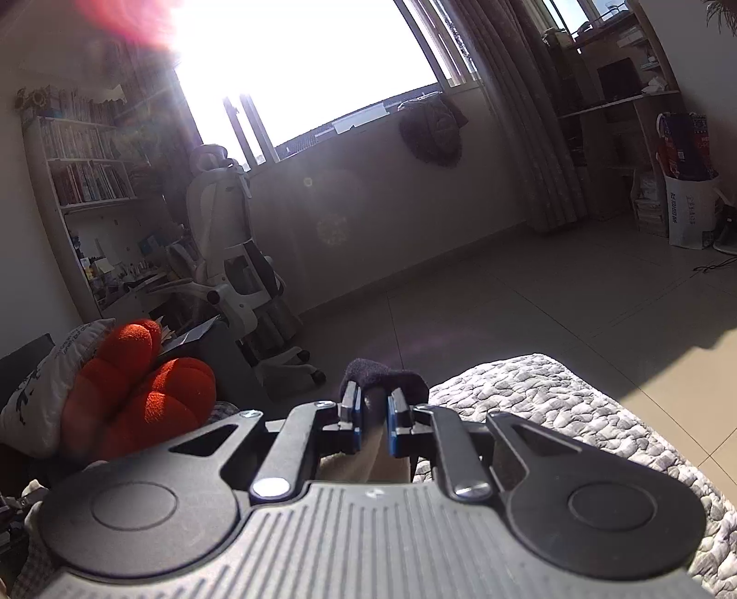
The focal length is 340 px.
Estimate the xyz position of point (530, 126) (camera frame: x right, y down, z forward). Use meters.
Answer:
(0.953, -1.080, 1.698)

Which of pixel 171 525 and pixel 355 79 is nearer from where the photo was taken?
pixel 171 525

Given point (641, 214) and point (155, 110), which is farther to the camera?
point (155, 110)

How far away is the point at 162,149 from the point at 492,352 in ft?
7.149

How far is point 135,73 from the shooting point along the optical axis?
1.508m

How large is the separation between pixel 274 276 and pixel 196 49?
1.905m

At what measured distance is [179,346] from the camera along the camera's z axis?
2.452 ft

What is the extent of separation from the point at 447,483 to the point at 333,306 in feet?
7.373

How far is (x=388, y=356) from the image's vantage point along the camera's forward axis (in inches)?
57.78

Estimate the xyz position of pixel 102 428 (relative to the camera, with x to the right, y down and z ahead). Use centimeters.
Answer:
(-50.9, 23.3, 46.8)

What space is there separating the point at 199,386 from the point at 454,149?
1.983m

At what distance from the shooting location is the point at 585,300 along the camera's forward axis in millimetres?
1158

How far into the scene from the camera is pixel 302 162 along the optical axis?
2042 mm

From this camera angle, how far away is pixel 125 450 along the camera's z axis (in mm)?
431

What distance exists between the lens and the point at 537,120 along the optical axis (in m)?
1.674

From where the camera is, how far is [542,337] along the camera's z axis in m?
1.101

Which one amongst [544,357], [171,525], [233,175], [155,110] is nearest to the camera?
[171,525]
